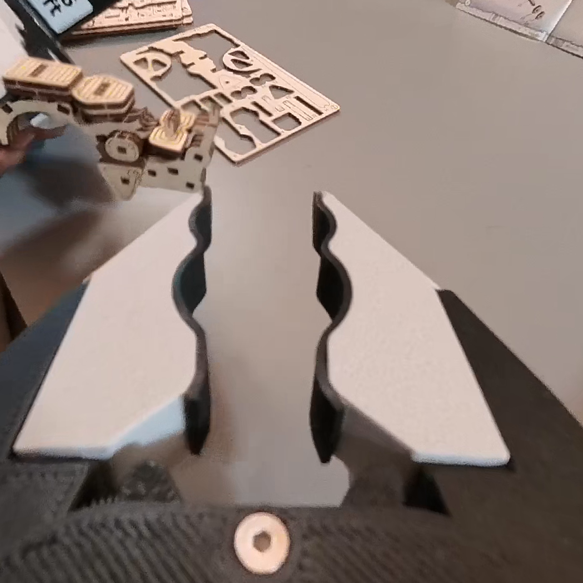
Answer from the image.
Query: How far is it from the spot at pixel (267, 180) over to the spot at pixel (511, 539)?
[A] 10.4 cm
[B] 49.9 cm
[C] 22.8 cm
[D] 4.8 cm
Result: [C]
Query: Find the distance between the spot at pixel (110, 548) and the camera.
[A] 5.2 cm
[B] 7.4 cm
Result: [A]
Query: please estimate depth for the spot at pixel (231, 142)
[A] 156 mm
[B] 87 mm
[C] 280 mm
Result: [C]
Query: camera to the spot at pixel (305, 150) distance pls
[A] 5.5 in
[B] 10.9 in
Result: [B]
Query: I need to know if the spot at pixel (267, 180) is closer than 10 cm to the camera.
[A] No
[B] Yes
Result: [A]
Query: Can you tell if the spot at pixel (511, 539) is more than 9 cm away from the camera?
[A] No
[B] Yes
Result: [A]
